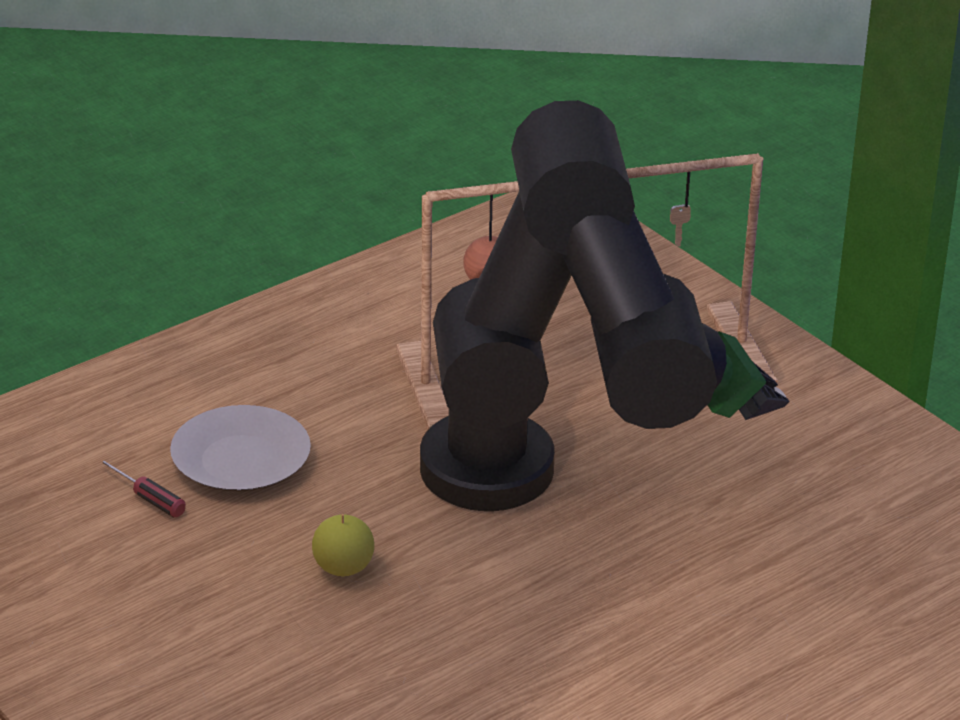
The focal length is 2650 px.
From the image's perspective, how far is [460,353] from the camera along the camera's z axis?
2.659 m

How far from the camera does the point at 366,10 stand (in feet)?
17.614

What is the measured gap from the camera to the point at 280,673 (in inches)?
100.65

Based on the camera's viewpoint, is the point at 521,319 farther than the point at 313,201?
No

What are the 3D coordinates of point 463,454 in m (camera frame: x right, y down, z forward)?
(-0.017, 0.099, 2.768)

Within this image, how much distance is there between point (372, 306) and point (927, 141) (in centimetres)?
113.8

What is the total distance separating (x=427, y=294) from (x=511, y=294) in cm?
23.0

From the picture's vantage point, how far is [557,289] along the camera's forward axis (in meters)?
2.656

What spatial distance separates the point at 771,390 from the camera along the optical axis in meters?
2.753

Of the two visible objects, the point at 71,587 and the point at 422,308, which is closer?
the point at 71,587

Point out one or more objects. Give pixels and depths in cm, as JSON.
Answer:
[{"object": "key", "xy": [679, 219], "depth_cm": 289.3}]

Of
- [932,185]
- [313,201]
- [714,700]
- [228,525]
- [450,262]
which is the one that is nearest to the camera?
[714,700]

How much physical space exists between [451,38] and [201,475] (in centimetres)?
272.9

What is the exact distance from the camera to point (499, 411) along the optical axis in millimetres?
2704

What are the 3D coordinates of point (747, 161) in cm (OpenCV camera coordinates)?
(28.9, -21.5, 286.5)

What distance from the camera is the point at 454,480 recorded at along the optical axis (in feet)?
9.036

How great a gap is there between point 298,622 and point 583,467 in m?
0.388

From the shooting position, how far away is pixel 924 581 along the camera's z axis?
2687 millimetres
